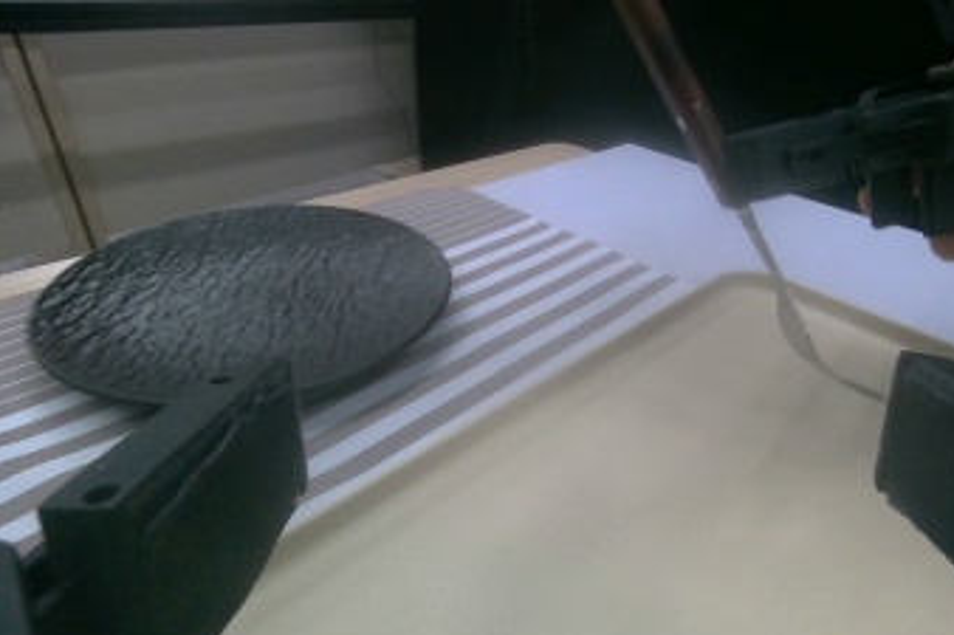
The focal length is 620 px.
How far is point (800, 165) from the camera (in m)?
0.213
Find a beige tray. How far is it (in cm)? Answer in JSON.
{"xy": [650, 529], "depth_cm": 23.9}
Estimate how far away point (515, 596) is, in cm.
21.1
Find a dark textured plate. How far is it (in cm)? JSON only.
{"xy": [314, 286], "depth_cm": 36.3}
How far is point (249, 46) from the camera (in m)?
1.398
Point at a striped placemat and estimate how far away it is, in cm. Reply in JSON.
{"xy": [551, 294], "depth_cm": 38.9}
